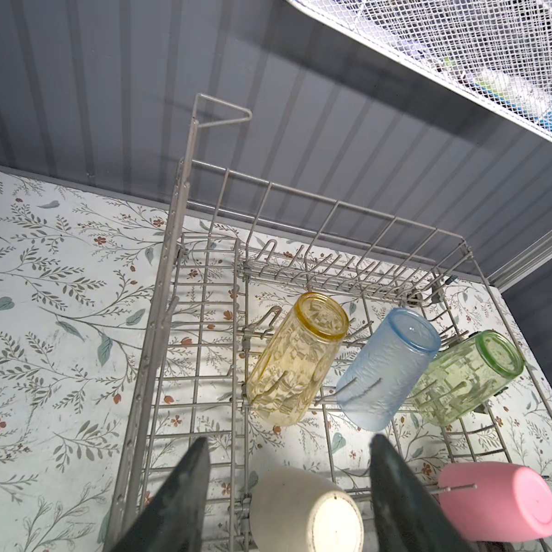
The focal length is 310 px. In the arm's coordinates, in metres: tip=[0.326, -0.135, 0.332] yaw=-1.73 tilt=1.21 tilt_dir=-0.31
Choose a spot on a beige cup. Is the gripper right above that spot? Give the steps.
Beige cup: pixel (303, 512)
Where the gripper would land: (178, 530)
Gap right in the picture ~ 0.079 m
Gap up in the picture ~ 0.004 m
Picture right, in the arm's axes = (cos(yaw), sin(yaw)) = (cos(-1.73), sin(-1.73)) = (-0.159, -0.987)
Picture up, in the arm's axes = (-sin(yaw), cos(yaw)) = (0.987, -0.159)
Move = gap right * picture right + gap up * picture up = 0.079 * (-0.159, -0.987) + 0.004 * (0.987, -0.159) = (-0.009, -0.079) m
New position = tip + move = (0.326, -0.135) + (-0.009, -0.079) = (0.317, -0.214) m
Length of the move = sqrt((-0.009)**2 + (-0.079)**2) = 0.080 m
Lined up (within 0.02 m)? 0.080 >= 0.02, so no
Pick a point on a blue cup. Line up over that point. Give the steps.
Blue cup: pixel (373, 388)
Where the gripper would land: (178, 530)
Gap right in the picture ~ 0.189 m
Gap up in the picture ~ 0.123 m
Picture right, in the arm's axes = (cos(yaw), sin(yaw)) = (cos(-1.73), sin(-1.73)) = (-0.159, -0.987)
Picture up, in the arm's axes = (-sin(yaw), cos(yaw)) = (0.987, -0.159)
Move = gap right * picture right + gap up * picture up = 0.189 * (-0.159, -0.987) + 0.123 * (0.987, -0.159) = (0.091, -0.206) m
New position = tip + move = (0.326, -0.135) + (0.091, -0.206) = (0.417, -0.341) m
Length of the move = sqrt(0.091**2 + (-0.206)**2) = 0.225 m
Lined up before moving (within 0.02 m)? 0.225 >= 0.02, so no
